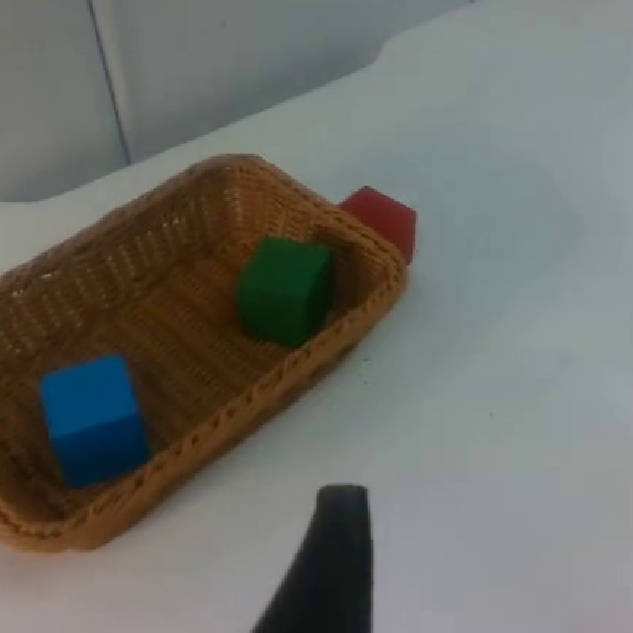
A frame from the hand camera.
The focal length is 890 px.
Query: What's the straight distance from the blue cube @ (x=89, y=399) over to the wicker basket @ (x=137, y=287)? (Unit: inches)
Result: ~5.5 in
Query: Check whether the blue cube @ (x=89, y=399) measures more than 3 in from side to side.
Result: No
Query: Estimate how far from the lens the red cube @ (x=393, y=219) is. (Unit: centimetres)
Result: ~62.7 cm
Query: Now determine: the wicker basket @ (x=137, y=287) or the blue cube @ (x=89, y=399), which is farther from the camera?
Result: The wicker basket
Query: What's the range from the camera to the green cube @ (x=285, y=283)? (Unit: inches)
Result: ~22.2 in
